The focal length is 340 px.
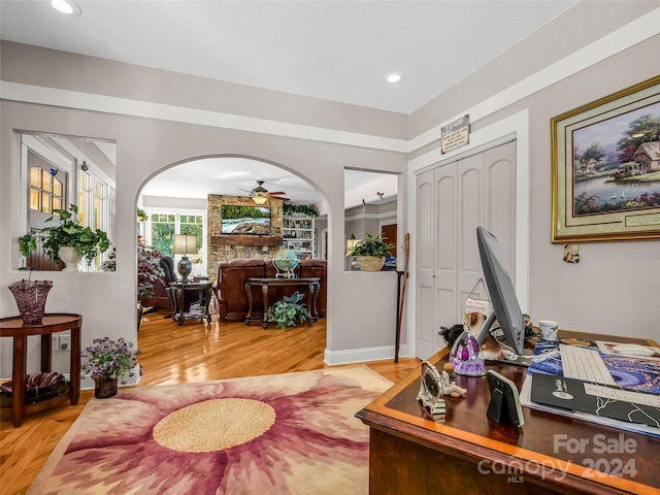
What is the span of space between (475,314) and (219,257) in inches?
327

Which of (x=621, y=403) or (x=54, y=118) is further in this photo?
(x=54, y=118)

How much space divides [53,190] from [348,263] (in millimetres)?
7091

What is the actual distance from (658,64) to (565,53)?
0.58 metres

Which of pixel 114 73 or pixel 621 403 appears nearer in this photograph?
pixel 621 403

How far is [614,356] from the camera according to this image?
1.15 m

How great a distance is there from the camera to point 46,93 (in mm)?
2662

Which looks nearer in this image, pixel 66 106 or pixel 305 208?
pixel 66 106

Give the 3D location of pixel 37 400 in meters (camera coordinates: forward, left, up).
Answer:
(2.31, 1.96, -1.03)

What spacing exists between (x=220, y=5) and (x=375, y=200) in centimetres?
579

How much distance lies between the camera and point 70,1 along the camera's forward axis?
221cm

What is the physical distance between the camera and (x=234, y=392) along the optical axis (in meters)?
2.68

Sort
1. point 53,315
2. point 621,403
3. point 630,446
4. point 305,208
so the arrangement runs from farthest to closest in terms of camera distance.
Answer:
point 305,208 → point 53,315 → point 621,403 → point 630,446

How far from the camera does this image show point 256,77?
123 inches

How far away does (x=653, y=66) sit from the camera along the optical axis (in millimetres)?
1794

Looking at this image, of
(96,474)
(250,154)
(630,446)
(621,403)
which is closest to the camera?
(630,446)

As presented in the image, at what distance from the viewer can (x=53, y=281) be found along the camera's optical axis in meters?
2.67

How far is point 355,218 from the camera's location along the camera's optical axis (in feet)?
30.6

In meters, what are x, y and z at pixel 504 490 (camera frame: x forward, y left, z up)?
(0.63, -0.32, -0.45)

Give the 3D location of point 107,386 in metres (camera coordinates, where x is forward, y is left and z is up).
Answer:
(2.57, 1.66, -1.04)

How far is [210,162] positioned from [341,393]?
4693 mm

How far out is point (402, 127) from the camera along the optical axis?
3791 millimetres

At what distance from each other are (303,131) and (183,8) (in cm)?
141
